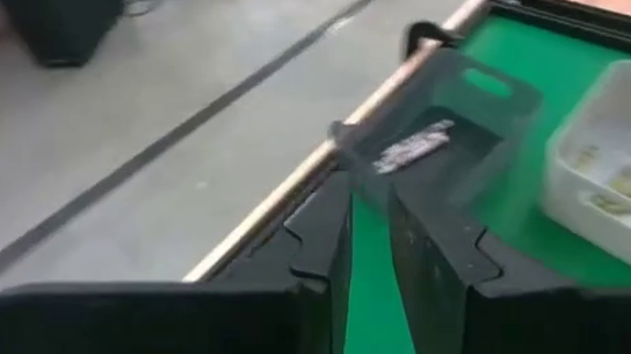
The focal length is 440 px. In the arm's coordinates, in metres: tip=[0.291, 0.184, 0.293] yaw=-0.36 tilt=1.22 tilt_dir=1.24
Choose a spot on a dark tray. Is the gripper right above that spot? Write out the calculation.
Dark tray: at (437, 132)
Spot straight below the gripper: below the image
Error right in the image ≈ 0.094 m
Error up in the image ≈ 0.309 m
Image right, in the arm's axes = (cos(yaw), sin(yaw)) = (cos(-0.36), sin(-0.36)) = (0.936, -0.352)
Image up, in the arm's axes = (-sin(yaw), cos(yaw)) = (0.352, 0.936)
Move = error right × image right + error up × image up = 0.094 × (0.936, -0.352) + 0.309 × (0.352, 0.936) = (0.197, 0.256) m
Target = tip + move = (0.291, 0.184) + (0.197, 0.256) = (0.488, 0.440) m
Distance to move = √(0.197² + 0.256²) = 0.323 m
Lined up (within 0.02 m)? 0.323 ≥ 0.02, so no
